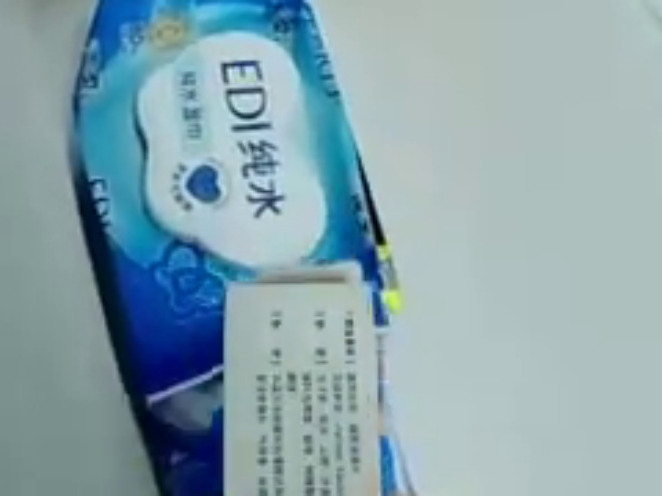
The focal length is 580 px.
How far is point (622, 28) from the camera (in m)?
0.337
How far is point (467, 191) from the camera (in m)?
0.286
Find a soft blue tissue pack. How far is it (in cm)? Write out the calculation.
Location: (211, 128)
Endpoints: (94, 256), (365, 202)
Size in pixels = sqrt((365 - 94)**2 + (256 - 202)**2) = 276 px
Real size ~ 11.3 cm
Depth = focal length * real size / size in pixels = 580 * 11.3 / 276 = 23.7 cm
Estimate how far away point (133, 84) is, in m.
0.239
